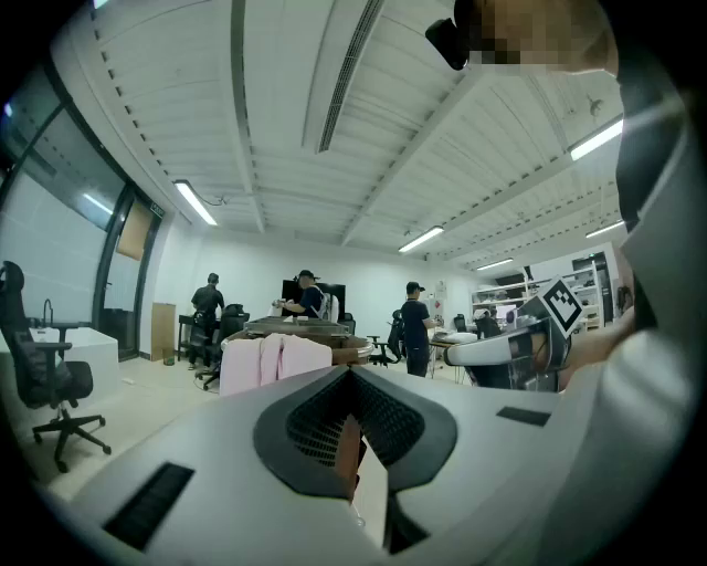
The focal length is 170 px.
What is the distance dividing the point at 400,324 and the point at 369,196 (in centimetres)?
219.6

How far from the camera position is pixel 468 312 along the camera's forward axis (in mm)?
4842

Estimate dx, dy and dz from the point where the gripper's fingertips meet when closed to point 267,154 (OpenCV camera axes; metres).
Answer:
(-1.033, -1.619, 1.532)

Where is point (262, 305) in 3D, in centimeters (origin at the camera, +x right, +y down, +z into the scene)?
(-180.9, 51.1, 315.5)

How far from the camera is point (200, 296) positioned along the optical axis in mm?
1852

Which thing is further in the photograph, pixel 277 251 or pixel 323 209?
pixel 277 251

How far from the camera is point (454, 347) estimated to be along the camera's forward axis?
0.163 m

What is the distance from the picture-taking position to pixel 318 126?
110.4 centimetres

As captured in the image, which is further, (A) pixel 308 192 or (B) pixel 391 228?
(B) pixel 391 228

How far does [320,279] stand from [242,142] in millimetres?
2847

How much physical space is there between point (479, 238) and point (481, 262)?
1676mm

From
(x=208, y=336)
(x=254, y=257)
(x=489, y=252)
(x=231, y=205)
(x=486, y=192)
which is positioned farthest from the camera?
(x=489, y=252)

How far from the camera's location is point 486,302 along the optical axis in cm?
458.3

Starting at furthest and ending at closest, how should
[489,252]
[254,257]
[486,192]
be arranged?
[489,252], [254,257], [486,192]

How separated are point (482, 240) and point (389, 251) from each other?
101.42 inches

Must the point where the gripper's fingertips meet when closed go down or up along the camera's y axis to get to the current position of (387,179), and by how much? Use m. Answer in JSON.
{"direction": "up", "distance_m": 1.430}

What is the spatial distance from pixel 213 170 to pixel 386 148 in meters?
2.344

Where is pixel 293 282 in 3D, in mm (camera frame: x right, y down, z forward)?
(-1077, 33, 3019)

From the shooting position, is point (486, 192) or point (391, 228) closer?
point (486, 192)

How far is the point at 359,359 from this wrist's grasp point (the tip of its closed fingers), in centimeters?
35.1

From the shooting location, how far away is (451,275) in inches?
191.50

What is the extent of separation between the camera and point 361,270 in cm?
403.9

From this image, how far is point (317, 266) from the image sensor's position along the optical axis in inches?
146.10

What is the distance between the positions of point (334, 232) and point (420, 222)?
1.939 metres

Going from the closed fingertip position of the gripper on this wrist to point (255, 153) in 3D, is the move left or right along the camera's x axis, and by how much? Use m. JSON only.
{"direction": "left", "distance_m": 1.188}

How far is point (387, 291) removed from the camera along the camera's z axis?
4.141m

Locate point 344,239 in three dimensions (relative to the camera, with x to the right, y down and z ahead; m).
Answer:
(-0.159, -0.961, 3.794)
